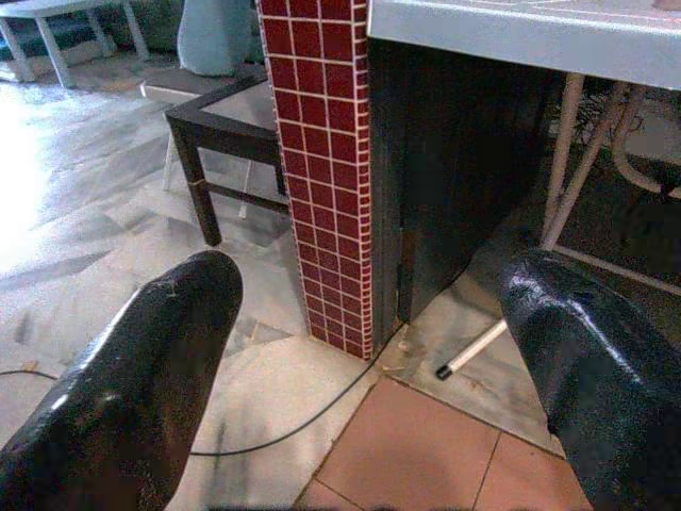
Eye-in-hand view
Comparing the point at <449, 294> and the point at <154, 367>, the smaller distance from the camera belongs to the point at <154, 367>.
Relative to the camera, the point at <460, 275> is deeper than the point at <627, 55> by 82.8 cm.
By my estimate, the point at <42, 363> is 102.3 cm from the camera.
Comparing how far the point at <37, 312> and the point at <344, 61> are from the camera, the nearer is the point at <344, 61>.
